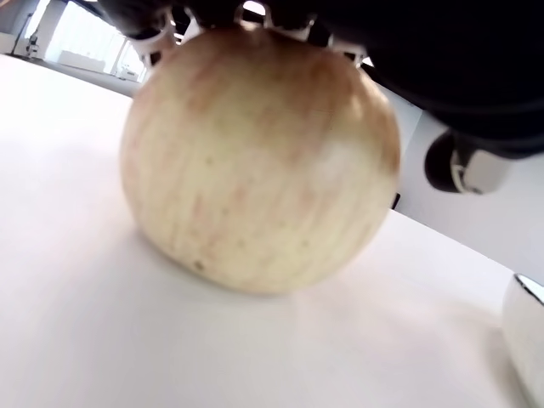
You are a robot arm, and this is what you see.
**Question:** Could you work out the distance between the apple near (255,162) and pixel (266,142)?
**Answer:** 0.5 cm

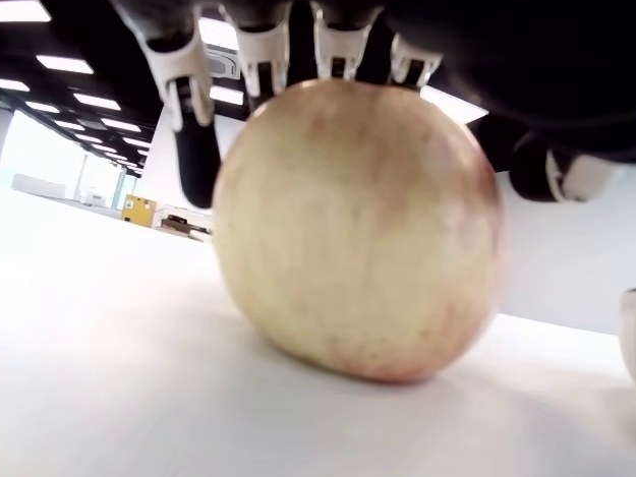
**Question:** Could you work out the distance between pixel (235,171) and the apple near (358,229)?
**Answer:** 2.8 cm

